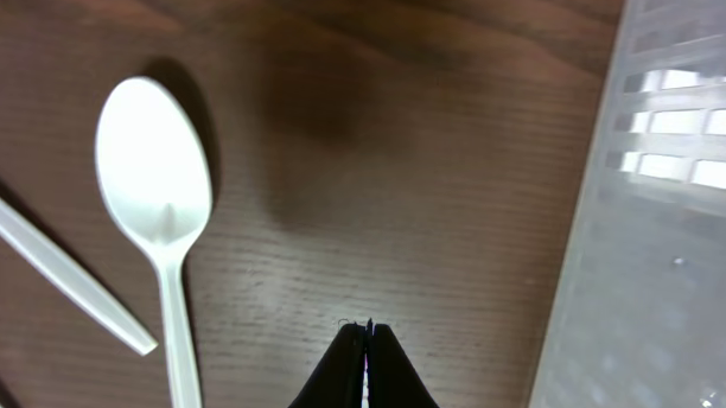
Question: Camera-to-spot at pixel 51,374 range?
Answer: around 15.7 centimetres

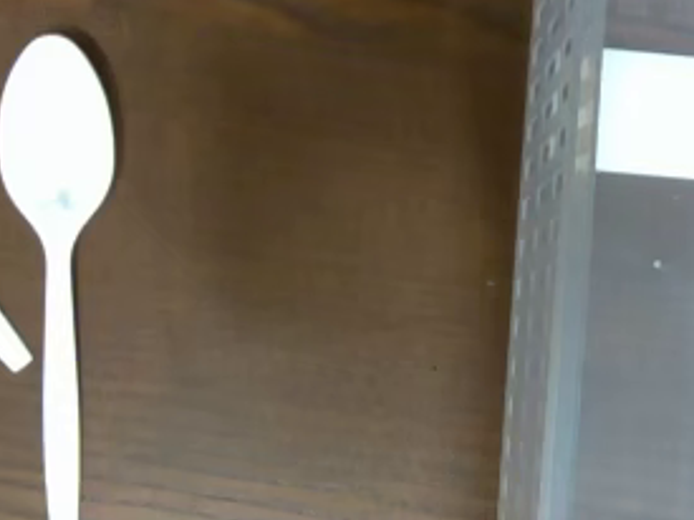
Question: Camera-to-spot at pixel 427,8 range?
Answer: around 30.3 centimetres

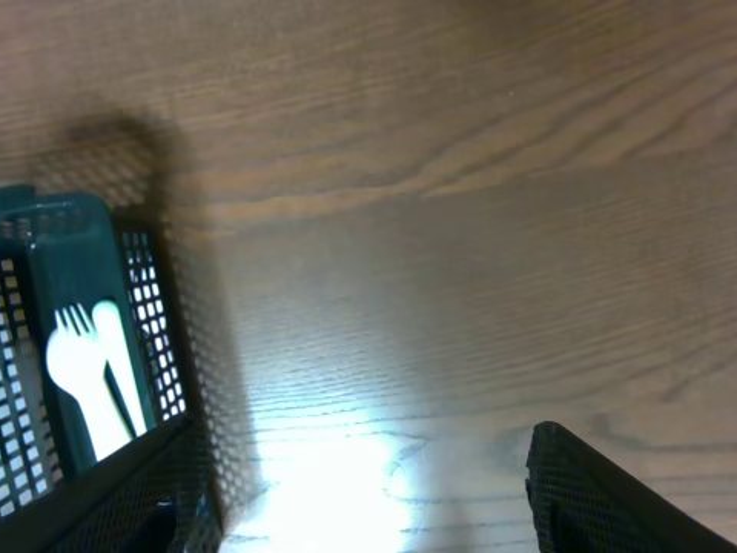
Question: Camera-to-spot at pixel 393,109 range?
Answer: around 35.6 centimetres

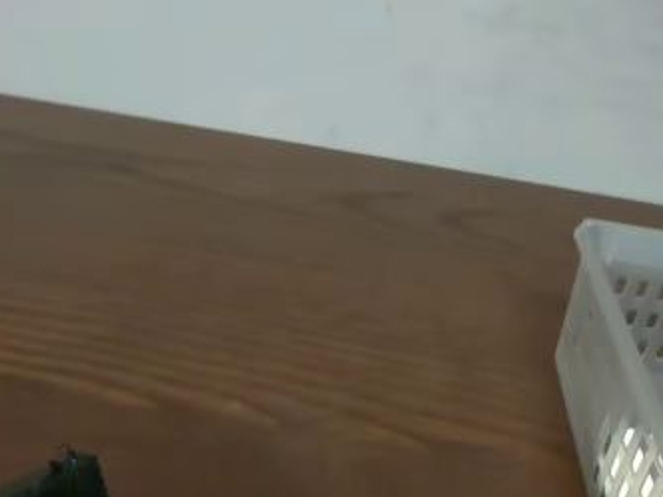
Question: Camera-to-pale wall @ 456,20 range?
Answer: around 53.7 centimetres

